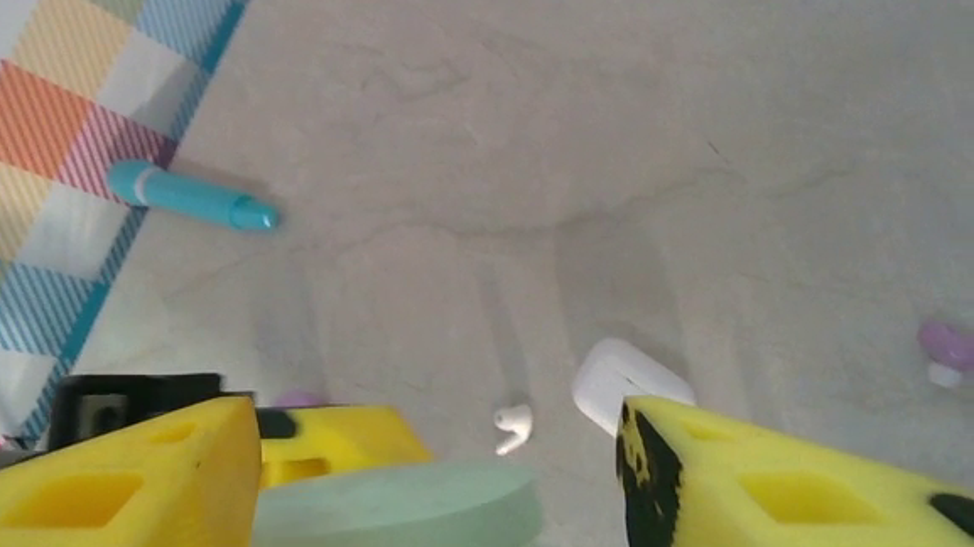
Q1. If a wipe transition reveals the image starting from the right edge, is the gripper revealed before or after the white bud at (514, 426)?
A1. After.

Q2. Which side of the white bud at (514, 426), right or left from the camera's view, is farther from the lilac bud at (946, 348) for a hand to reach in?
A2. Left.

